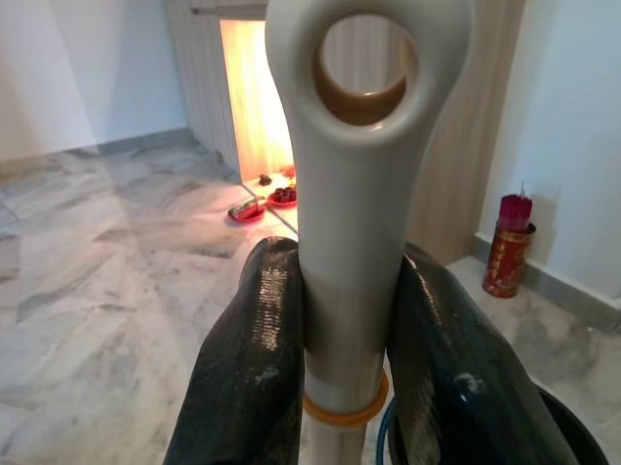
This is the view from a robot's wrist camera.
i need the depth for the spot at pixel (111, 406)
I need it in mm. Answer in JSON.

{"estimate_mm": 940}

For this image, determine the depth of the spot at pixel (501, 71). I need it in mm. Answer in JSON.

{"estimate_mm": 1039}

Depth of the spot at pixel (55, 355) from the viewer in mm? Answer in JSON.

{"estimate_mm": 1069}

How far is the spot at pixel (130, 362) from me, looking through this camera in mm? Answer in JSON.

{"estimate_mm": 1041}

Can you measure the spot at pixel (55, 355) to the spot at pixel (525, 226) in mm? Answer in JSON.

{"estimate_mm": 1303}

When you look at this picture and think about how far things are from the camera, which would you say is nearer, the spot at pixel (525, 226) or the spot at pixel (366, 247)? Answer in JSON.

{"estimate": "spot at pixel (366, 247)"}

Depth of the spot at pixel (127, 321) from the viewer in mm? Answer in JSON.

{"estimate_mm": 1167}

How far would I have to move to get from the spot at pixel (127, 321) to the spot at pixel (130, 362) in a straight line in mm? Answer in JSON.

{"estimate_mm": 163}

